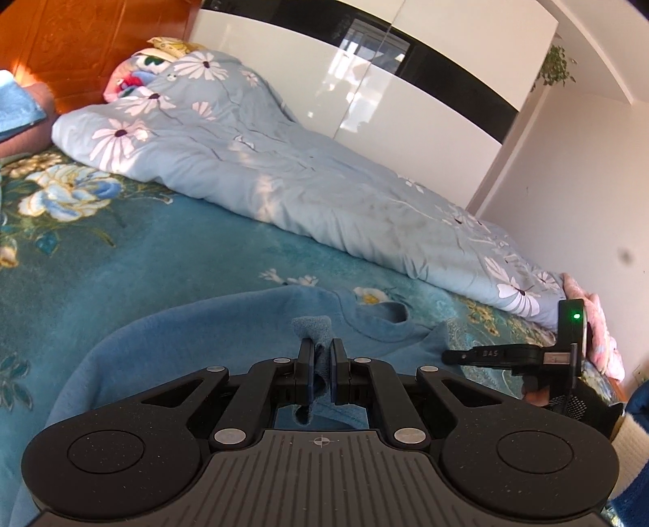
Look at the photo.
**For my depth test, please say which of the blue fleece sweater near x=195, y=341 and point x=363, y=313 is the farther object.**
point x=363, y=313

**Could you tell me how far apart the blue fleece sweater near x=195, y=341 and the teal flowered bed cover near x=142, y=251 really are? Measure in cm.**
16.0 cm

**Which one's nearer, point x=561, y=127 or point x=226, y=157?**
point x=226, y=157

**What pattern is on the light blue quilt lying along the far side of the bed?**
Daisy-like flowers

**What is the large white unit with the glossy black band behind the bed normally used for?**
Storing clothes

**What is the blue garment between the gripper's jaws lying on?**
The blue garment is lying on the teal flowered bed cover.

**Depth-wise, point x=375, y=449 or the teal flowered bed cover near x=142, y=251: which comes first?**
point x=375, y=449

